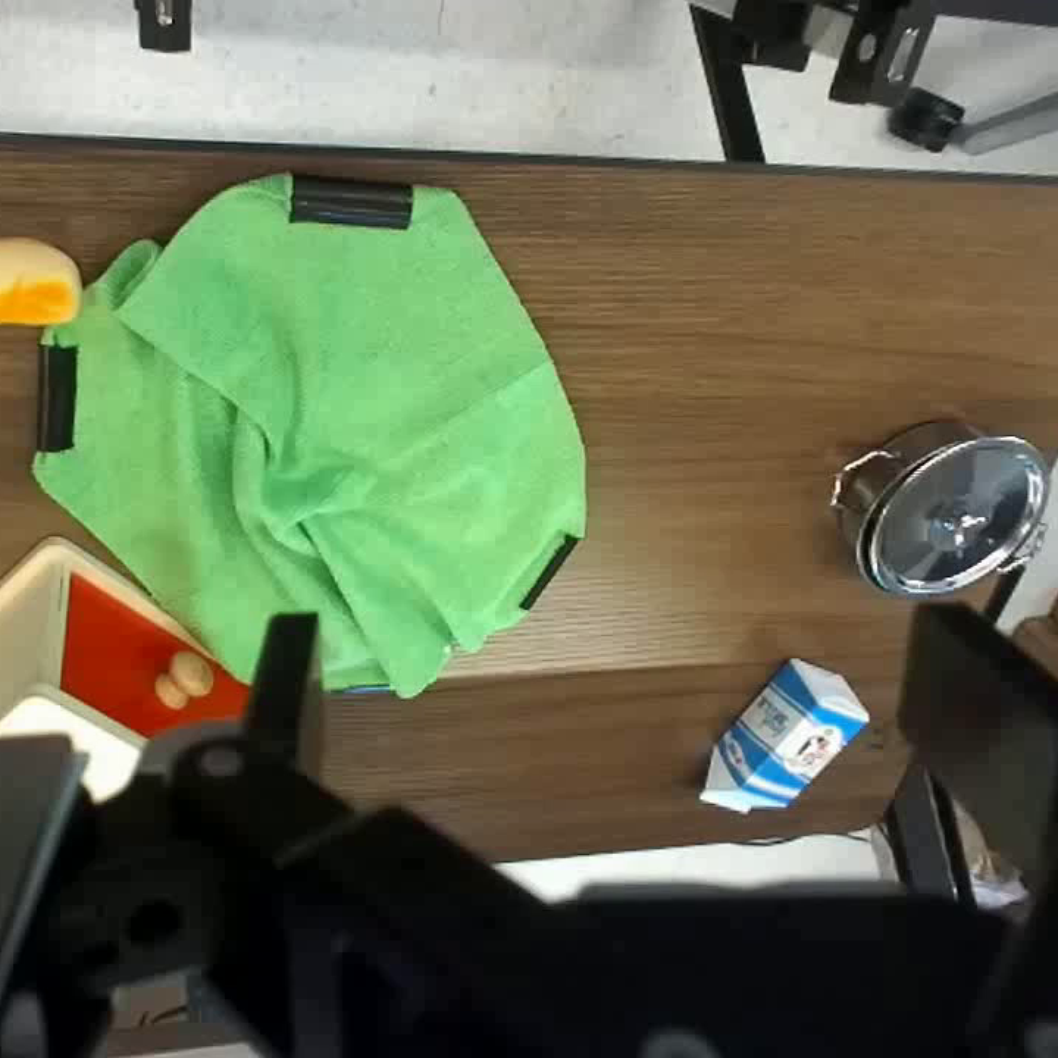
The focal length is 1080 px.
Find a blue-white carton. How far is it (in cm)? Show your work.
Location: (786, 733)
Edge pixels: (743, 711), (814, 779)
Span in the image = √((814 - 743)² + (779 - 711)²) = 98 px
Real span ≈ 5.9 cm
Depth = focal length · real span / span in the image = 1080 · 5.9 / 98 = 65.0 cm
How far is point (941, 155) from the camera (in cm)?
125.2
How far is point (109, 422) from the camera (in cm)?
47.2
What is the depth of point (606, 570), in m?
0.581
